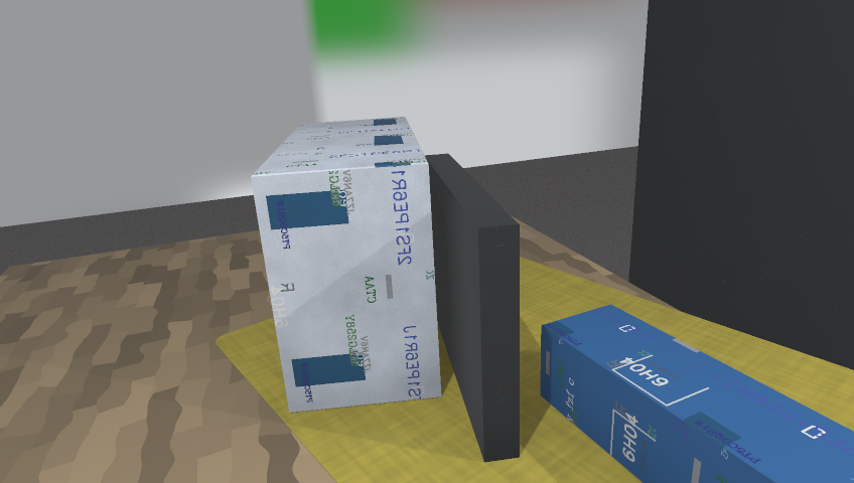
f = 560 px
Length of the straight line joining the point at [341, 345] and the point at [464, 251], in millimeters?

110

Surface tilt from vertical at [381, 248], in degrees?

0

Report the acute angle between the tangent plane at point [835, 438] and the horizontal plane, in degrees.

0

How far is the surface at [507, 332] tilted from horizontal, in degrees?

90

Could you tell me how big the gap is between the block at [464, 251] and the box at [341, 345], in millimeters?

8

